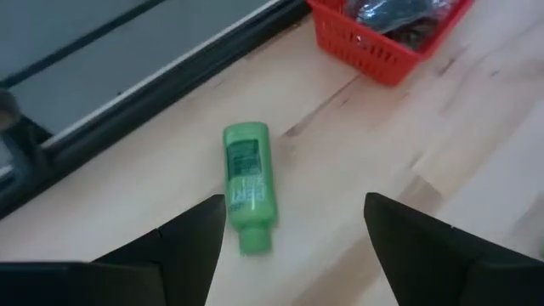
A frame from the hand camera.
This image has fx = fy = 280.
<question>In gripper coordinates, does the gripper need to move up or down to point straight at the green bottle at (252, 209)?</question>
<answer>down</answer>
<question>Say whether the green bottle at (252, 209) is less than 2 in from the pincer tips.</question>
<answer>no</answer>
